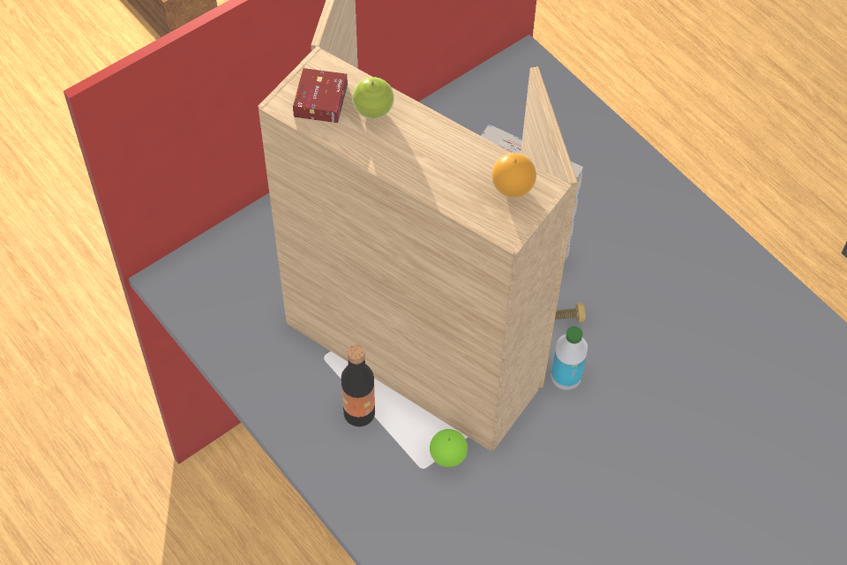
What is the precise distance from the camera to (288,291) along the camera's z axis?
9.069 ft

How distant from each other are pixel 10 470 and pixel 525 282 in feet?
6.030

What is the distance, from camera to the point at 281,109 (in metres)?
2.319

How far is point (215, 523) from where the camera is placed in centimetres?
355.8

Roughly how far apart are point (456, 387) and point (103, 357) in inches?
58.19

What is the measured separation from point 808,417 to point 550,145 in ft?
2.770

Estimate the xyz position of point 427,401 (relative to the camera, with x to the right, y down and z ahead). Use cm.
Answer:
(0.7, 22.3, 274.4)

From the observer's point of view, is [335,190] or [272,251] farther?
[272,251]

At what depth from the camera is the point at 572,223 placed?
9.386 ft

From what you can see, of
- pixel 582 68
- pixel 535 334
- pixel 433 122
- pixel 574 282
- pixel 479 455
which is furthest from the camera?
pixel 582 68

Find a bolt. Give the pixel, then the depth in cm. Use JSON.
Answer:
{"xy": [573, 312], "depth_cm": 286.8}

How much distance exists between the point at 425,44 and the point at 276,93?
774 mm

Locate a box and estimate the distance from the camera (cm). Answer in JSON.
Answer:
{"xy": [320, 95], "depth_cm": 230.0}

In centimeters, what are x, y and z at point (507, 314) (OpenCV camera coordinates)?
(13.4, 5.1, 232.6)

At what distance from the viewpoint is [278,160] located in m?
2.406

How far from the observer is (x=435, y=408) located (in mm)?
2745

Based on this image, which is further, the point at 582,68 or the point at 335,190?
the point at 582,68

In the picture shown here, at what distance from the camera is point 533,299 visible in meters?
2.406

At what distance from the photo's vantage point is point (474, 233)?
2200 mm
